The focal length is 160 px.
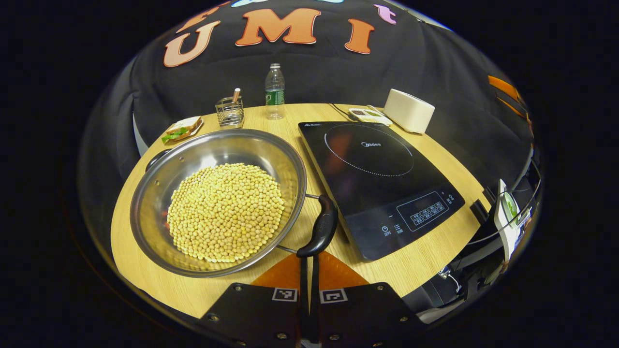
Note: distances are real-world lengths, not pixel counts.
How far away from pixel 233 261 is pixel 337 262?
0.408ft

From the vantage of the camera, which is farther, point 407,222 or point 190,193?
point 190,193

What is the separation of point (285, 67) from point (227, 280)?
2.671 ft

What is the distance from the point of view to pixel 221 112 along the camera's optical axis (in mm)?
361

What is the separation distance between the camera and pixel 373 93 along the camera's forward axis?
0.69 metres

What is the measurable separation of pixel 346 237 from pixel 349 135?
0.756ft

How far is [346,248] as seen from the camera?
18.4 centimetres

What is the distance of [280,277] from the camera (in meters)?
0.08

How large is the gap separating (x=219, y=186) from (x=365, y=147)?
27.6cm

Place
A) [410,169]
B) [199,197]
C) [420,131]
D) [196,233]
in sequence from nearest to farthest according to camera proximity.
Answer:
[196,233] < [199,197] < [410,169] < [420,131]

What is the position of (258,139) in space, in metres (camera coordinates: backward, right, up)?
(-0.250, -0.087, 0.073)

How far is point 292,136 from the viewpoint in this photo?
383mm

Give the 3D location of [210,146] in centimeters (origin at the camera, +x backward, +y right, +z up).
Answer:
(-25.1, -19.1, 6.8)

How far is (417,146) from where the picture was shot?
40.2 centimetres

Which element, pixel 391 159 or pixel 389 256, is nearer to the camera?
pixel 389 256

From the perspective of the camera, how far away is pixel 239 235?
0.559ft

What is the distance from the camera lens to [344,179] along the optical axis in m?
0.21
